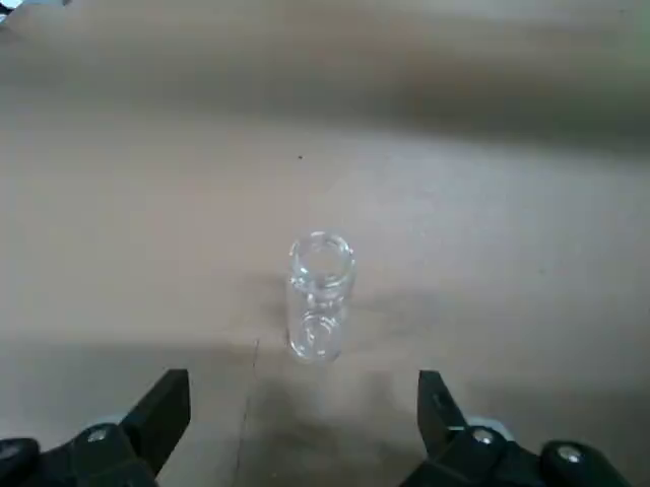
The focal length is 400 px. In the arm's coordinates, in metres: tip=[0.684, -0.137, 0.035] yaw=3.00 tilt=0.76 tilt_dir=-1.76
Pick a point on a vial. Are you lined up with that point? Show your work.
Vial: pixel (319, 296)
Where the gripper would land if lowered straight down: (307, 399)
Offset right in the picture: about 0.005 m
Offset up in the picture: about 0.037 m
Picture right, in the arm's axes = (cos(yaw), sin(yaw)) = (cos(3.00), sin(3.00)) = (-0.990, 0.141)
Picture up, in the arm's axes = (-sin(yaw), cos(yaw)) = (-0.141, -0.990)
Move = offset right * picture right + offset up * picture up = 0.005 * (-0.990, 0.141) + 0.037 * (-0.141, -0.990) = (-0.010, -0.036) m
New position = tip + move = (0.684, -0.137) + (-0.010, -0.036) = (0.674, -0.173) m
Length of the move = sqrt((-0.010)^2 + (-0.036)^2) = 0.037 m
Lined up (within 0.02 m)? 0.037 >= 0.02, so no
